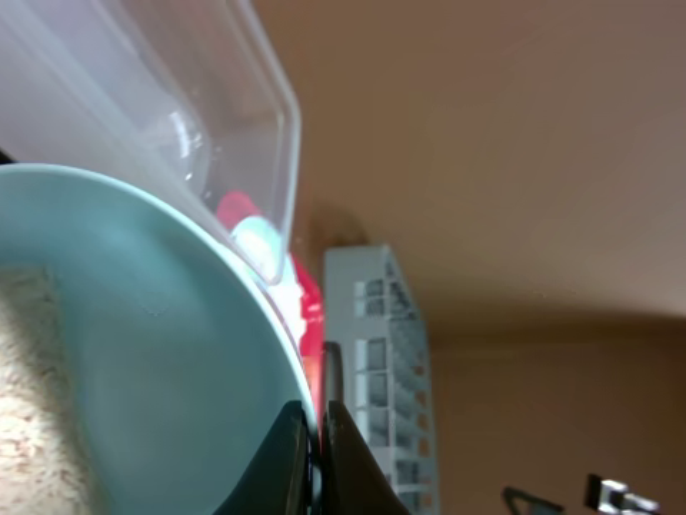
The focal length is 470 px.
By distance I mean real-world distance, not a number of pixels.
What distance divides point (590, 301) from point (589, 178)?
44.4 cm

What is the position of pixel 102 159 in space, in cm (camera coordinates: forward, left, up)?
(20.5, 11.0, 4.5)

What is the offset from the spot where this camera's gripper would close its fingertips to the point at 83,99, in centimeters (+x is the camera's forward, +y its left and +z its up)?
(8.1, 9.6, 9.6)

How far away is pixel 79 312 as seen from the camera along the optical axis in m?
0.12

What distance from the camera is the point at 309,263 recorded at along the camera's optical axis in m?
0.69

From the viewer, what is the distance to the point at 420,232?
2.695 ft

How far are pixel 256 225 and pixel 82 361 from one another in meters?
0.23

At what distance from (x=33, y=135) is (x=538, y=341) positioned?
1.25 metres

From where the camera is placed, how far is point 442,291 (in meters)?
1.01

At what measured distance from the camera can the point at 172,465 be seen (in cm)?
11.9

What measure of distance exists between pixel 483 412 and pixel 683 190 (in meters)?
0.71

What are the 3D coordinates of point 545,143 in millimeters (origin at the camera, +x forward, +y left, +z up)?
(637, -271, 153)

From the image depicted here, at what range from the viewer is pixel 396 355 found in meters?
0.83

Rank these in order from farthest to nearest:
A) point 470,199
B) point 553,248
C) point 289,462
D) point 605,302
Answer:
1. point 605,302
2. point 553,248
3. point 470,199
4. point 289,462

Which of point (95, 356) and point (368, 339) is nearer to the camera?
point (95, 356)

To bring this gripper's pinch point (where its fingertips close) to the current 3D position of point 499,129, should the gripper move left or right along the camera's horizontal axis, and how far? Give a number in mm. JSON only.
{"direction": "right", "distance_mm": 210}

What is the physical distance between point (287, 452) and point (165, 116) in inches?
14.52

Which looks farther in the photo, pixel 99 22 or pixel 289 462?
pixel 99 22

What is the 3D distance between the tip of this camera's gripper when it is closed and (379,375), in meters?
0.60

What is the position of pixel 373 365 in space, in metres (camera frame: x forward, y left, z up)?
(0.683, -0.044, -0.158)

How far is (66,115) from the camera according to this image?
183 mm

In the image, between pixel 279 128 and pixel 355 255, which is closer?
pixel 279 128

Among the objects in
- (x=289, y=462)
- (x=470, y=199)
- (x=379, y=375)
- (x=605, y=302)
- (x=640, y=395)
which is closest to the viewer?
(x=289, y=462)

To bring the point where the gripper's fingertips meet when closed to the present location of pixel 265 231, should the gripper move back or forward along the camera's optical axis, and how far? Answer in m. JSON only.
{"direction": "forward", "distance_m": 0.244}

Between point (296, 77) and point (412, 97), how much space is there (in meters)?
0.14

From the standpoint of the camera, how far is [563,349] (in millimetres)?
1222

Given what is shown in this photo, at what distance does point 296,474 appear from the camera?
66 millimetres
